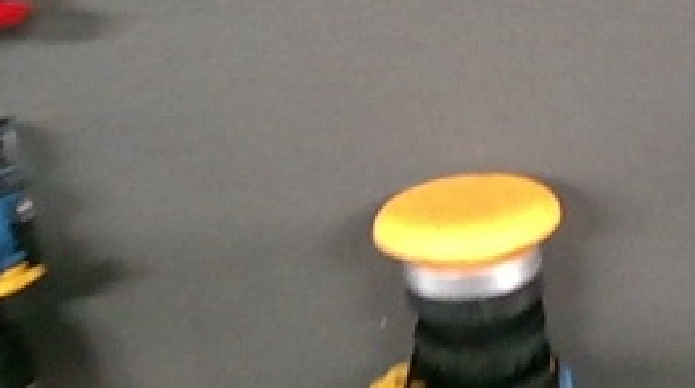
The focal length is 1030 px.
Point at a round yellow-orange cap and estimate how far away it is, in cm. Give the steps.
Pixel: (466, 220)
Edge pixels: (376, 219), (558, 219)
Span in pixels = 558 − 376 = 182 px
Actual span ≈ 3.7 cm
Depth = focal length × actual span / span in pixels = 1030 × 3.7 / 182 = 20.9 cm
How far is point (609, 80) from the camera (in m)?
0.227
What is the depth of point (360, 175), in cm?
23.3
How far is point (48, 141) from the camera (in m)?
0.234
